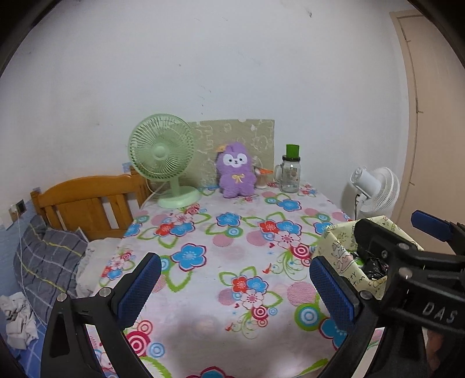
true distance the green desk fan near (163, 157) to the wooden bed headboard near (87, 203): 23.8 inches.
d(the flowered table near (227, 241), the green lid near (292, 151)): 16.5 inches.
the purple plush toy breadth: 5.2 inches.
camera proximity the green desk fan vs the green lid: The green desk fan.
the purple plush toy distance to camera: 25.6 inches.
